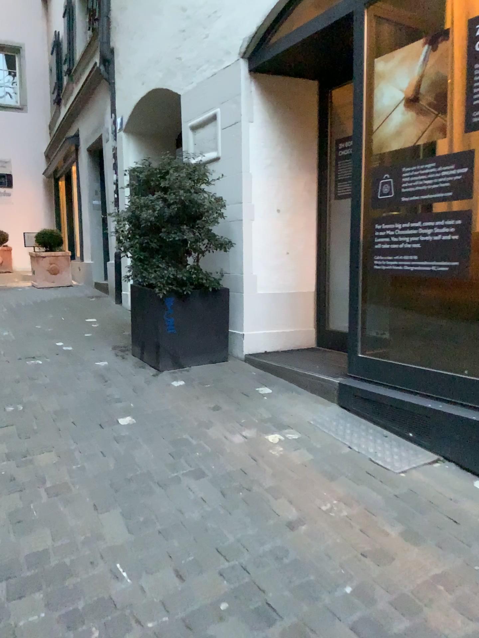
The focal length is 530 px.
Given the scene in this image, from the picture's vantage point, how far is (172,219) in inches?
155

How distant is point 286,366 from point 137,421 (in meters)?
1.28

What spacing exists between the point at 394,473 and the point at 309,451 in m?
0.43

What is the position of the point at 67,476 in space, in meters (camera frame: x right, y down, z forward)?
(-0.78, 0.75, 2.41)

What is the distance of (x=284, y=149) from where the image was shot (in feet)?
14.0

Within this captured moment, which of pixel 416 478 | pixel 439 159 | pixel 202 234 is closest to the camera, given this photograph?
pixel 416 478

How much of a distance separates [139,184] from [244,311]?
4.17 feet

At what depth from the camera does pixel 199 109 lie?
15.0ft

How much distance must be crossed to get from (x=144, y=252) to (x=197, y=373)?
3.26 feet

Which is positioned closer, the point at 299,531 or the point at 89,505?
the point at 299,531

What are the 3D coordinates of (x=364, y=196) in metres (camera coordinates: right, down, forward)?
(0.75, -0.68, 3.14)

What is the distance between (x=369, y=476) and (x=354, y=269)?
127 cm

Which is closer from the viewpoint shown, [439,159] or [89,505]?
[89,505]

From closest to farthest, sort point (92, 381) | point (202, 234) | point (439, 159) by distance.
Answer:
1. point (439, 159)
2. point (92, 381)
3. point (202, 234)

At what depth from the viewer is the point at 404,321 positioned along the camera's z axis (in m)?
2.99

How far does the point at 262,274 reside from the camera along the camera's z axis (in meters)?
4.32

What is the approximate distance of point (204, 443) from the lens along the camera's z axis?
9.05 ft

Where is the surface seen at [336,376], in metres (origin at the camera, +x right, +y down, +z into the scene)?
(0.65, 0.42, 3.48)

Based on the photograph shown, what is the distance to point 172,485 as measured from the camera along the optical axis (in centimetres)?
234

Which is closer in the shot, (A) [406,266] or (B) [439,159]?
(B) [439,159]

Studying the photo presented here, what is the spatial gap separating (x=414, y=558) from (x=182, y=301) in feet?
8.32

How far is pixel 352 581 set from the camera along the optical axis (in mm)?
1783

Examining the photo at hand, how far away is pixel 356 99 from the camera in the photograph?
3.13 metres
